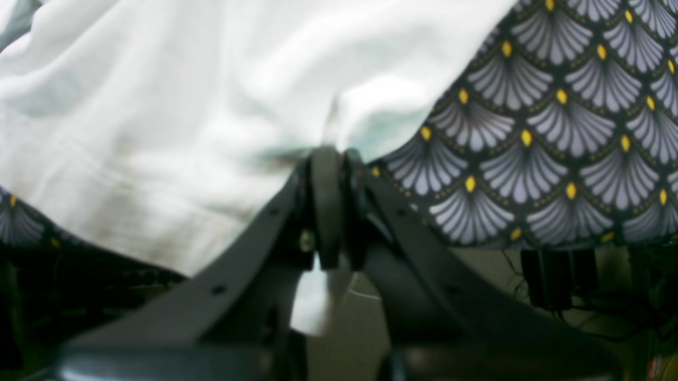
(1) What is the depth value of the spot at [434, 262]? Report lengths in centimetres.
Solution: 6.5 cm
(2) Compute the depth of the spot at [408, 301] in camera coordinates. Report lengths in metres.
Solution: 0.070 m
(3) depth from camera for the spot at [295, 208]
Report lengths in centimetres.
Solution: 8.9 cm
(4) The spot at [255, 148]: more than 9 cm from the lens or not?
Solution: yes
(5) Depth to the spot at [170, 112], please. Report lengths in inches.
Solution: 4.9 in
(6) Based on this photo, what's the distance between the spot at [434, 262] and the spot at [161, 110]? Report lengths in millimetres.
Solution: 125 mm
